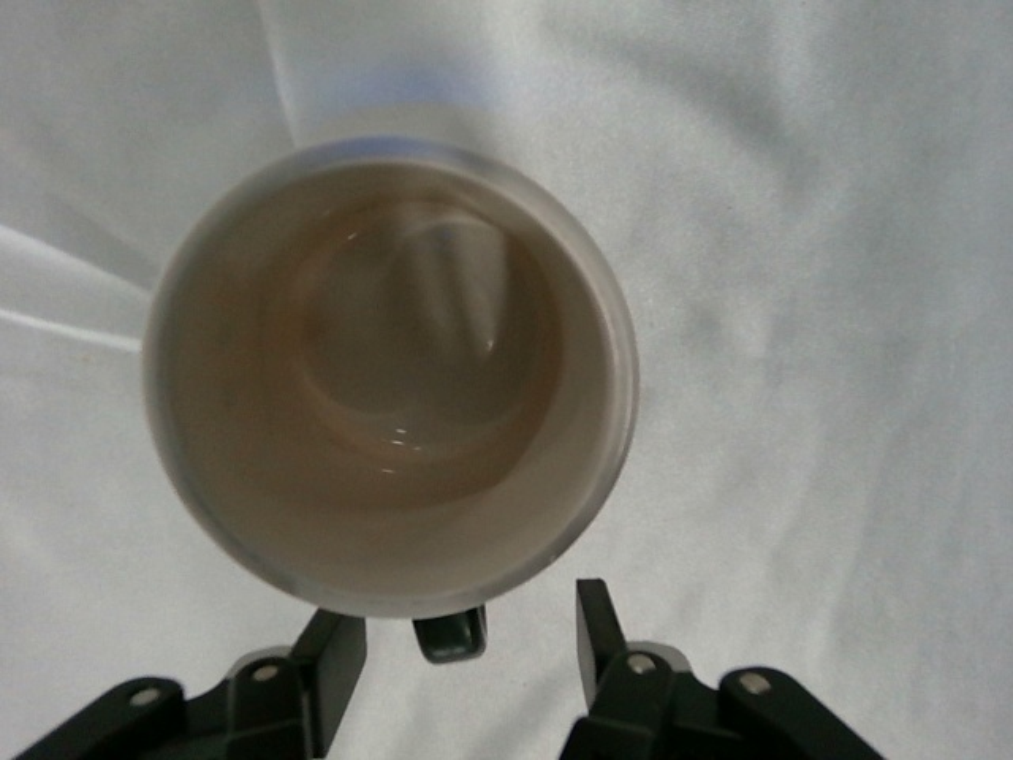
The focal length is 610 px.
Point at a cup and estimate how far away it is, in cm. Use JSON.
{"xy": [391, 357], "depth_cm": 19.4}
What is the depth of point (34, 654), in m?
0.215
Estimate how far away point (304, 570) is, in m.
0.122
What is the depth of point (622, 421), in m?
0.140
